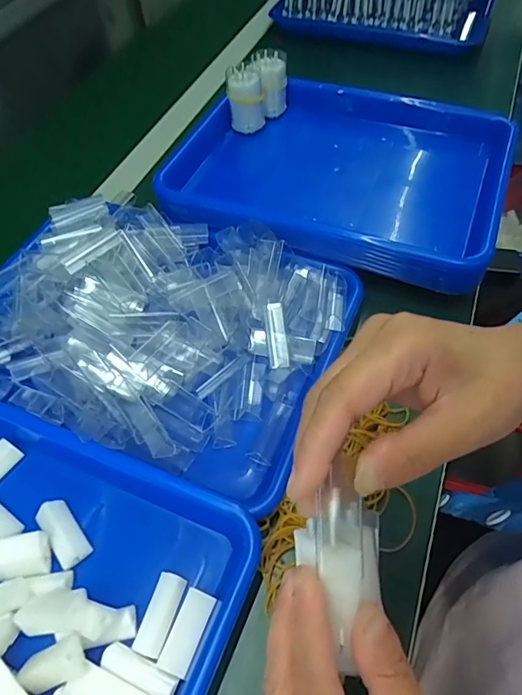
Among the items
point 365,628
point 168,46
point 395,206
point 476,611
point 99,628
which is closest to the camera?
point 365,628

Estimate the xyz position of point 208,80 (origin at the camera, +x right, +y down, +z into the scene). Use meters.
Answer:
(-0.103, -0.523, 0.924)

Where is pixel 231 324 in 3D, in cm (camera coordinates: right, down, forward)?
(-2.4, -1.9, 38.5)

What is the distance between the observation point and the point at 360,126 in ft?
1.836

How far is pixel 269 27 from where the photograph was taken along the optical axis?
765mm

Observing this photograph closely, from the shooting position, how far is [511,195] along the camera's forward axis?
133.4cm

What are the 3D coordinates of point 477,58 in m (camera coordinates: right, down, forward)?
(0.349, -0.467, 0.762)

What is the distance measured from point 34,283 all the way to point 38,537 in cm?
20.7

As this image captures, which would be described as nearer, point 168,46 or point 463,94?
point 463,94

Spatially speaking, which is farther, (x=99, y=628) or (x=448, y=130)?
(x=448, y=130)

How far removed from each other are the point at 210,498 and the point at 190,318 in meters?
0.147

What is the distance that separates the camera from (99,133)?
2.039 metres

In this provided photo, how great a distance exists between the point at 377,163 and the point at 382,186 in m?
0.043

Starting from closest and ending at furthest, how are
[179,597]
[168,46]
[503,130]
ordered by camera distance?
[179,597], [503,130], [168,46]

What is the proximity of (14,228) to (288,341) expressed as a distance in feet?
7.510

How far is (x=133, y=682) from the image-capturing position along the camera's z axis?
26.9cm

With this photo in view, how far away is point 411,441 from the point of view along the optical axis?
19.5 centimetres

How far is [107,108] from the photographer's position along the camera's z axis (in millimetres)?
1938

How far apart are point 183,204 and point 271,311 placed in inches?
6.40

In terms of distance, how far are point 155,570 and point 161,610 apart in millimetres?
30

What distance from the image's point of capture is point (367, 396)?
18.8cm

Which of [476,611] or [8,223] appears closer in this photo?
[476,611]

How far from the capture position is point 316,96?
0.569 metres
